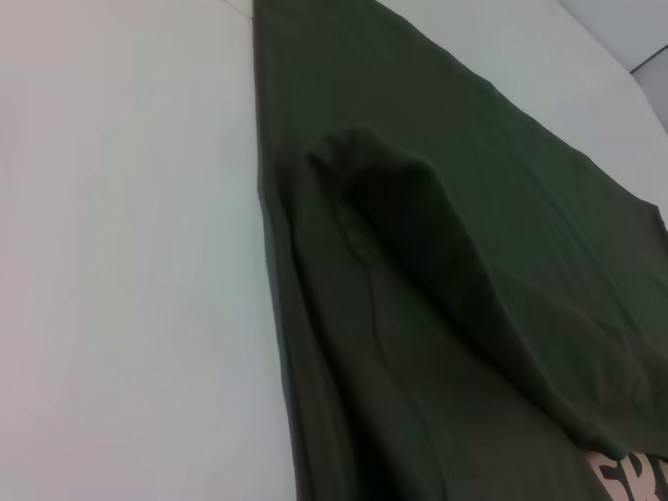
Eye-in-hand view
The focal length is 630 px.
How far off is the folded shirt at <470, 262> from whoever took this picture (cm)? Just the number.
28.4
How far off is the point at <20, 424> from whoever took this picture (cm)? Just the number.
14.7
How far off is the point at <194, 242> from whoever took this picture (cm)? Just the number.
21.4
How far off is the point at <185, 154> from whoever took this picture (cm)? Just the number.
23.4
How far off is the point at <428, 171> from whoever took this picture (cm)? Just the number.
27.4
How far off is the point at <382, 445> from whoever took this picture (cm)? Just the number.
21.3
